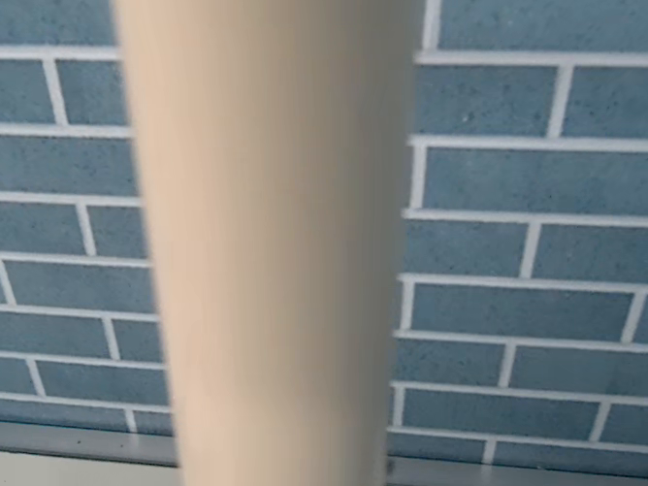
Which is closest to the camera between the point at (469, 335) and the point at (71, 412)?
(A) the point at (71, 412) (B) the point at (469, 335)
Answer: B
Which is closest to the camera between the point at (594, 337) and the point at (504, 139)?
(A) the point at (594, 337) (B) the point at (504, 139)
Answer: B
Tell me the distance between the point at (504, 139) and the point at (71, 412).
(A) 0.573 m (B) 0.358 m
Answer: B
